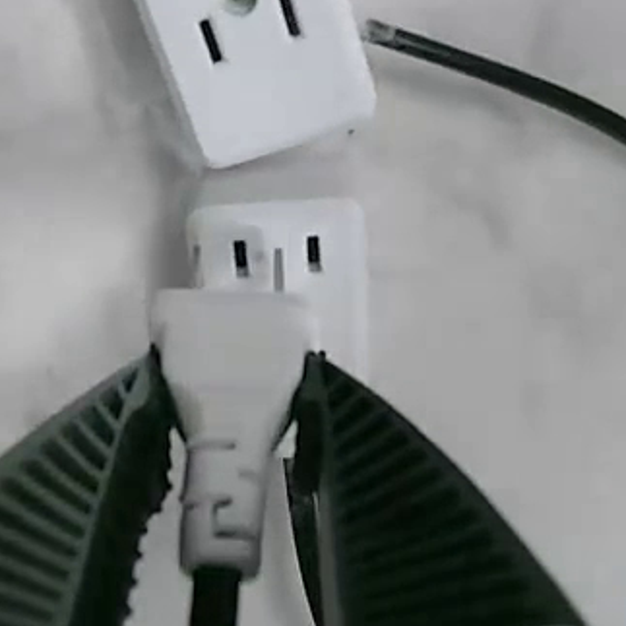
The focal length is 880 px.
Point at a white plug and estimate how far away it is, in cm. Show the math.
Location: (231, 342)
Edge pixels: (230, 291), (230, 566)
Size in the image = 566 - 291 = 275 px
Physical size: about 3.7 cm
Depth = focal length * physical size / size in the image = 880 * 3.7 / 275 = 11.8 cm
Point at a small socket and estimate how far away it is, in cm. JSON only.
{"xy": [334, 270], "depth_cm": 15.2}
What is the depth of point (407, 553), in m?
0.090
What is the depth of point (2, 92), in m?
0.152
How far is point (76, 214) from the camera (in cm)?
16.3
